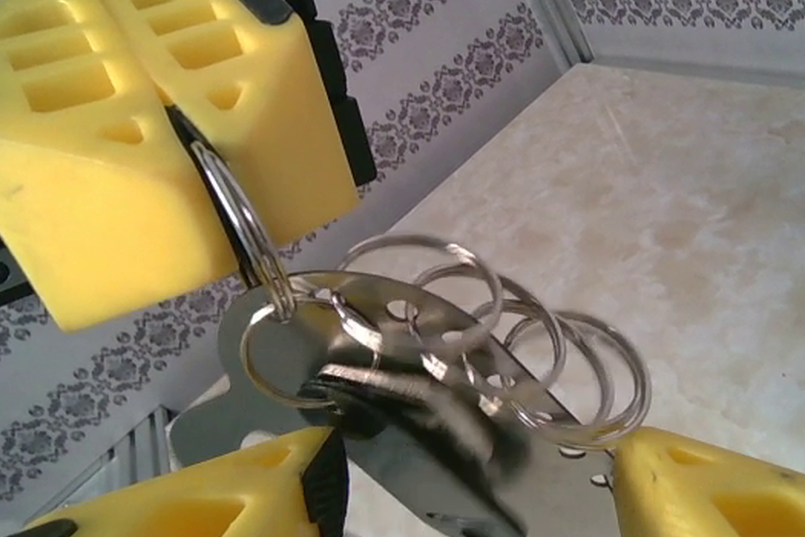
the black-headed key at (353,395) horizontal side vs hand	Left
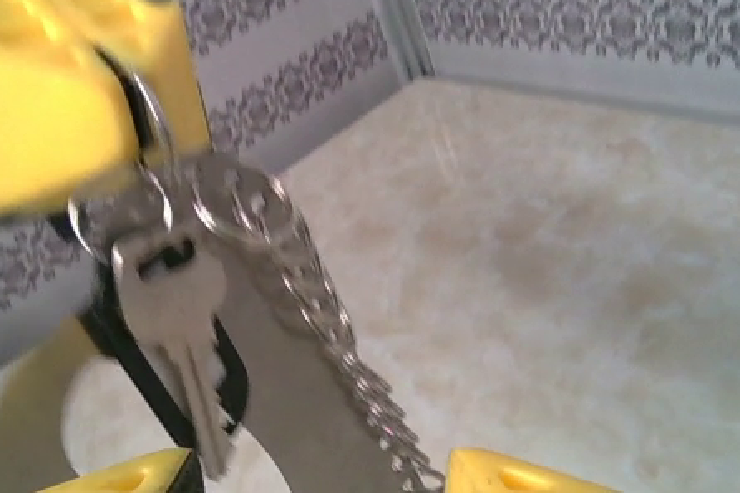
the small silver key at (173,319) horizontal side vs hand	Left
